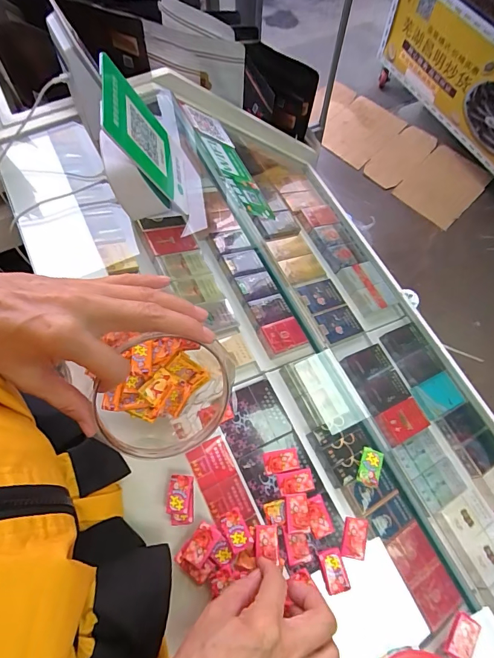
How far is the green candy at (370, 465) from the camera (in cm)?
39.3
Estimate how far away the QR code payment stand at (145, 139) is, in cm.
46.0
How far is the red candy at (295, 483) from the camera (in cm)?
39.2
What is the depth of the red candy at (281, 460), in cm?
40.0
